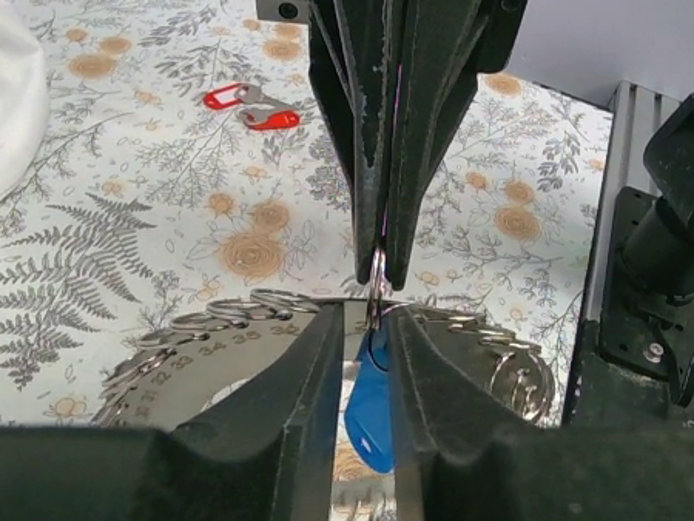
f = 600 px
The spot at pixel (461,418) sits 0.082 metres from the camera.
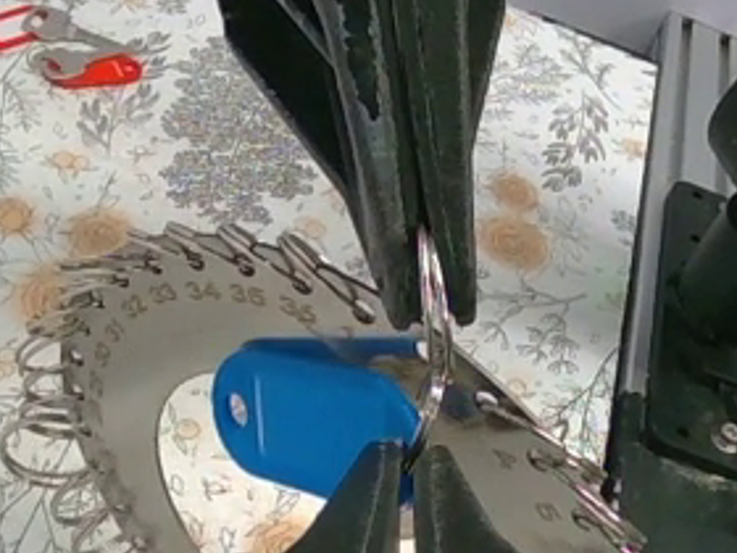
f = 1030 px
The spot at pixel (103,85) sits 0.533 metres from the camera.
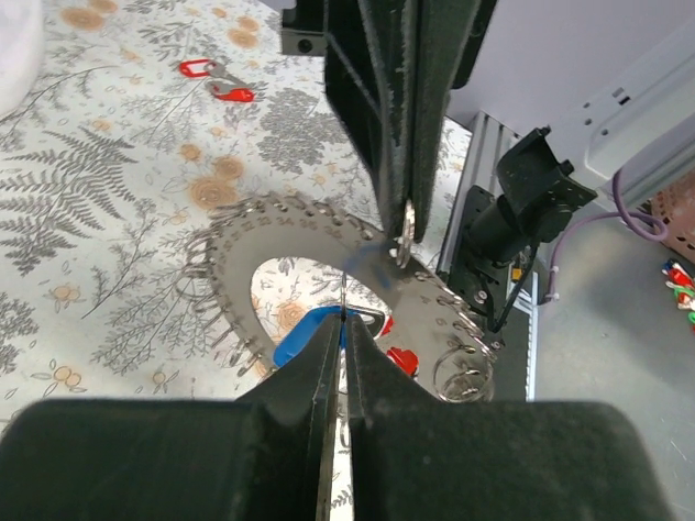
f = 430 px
The spot at pixel (192,318) sits 0.332 metres from the camera.
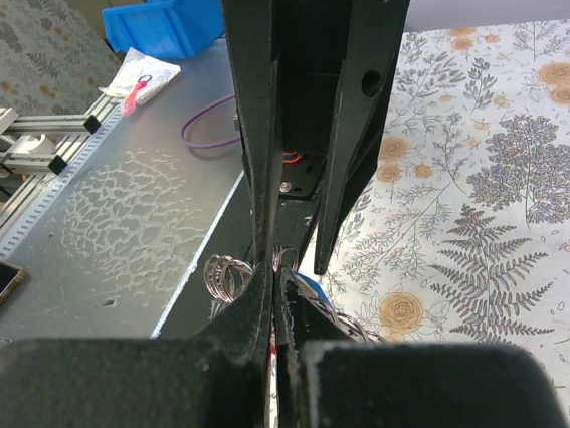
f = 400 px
The spot at pixel (492,121) sits 0.471 metres from the camera.
